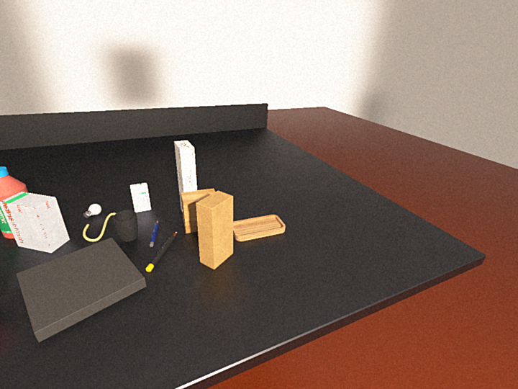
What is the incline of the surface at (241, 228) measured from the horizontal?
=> About 0°
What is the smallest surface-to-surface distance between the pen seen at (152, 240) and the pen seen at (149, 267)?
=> About 2 centimetres
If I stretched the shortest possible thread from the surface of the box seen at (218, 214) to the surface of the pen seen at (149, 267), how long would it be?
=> About 8 centimetres
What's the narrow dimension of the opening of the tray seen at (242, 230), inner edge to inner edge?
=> About 6 centimetres
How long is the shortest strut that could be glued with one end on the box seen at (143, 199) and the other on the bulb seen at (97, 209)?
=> About 8 centimetres
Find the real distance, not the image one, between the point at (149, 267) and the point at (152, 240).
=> About 9 centimetres
